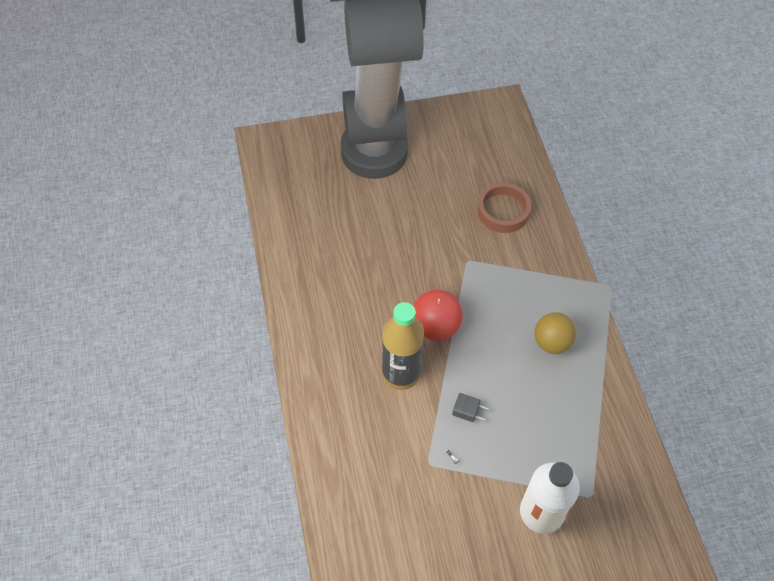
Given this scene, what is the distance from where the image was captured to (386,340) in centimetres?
130.4

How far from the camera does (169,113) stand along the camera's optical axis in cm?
266.0

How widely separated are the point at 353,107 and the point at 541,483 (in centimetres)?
70.4

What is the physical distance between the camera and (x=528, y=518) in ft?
4.188

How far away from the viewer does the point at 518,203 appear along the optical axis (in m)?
1.606

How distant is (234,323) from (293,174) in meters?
0.750

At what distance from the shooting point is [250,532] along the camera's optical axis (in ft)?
6.593

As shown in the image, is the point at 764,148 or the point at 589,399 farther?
the point at 764,148

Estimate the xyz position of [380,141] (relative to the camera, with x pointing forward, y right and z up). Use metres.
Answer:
(1.569, -0.011, 0.260)

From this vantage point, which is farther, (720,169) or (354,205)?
(720,169)

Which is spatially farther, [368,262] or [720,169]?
[720,169]

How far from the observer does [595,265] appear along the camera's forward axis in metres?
2.396

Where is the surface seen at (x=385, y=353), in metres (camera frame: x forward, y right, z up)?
(1.340, -0.003, -0.094)

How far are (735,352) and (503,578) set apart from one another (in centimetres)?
125.4

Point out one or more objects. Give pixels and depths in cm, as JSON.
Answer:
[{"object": "bottle", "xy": [549, 497], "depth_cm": 119.6}, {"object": "plug", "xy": [467, 408], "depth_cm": 137.3}]

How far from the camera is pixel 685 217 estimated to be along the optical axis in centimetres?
248.2

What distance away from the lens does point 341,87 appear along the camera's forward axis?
2722 millimetres

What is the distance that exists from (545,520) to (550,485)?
84 mm
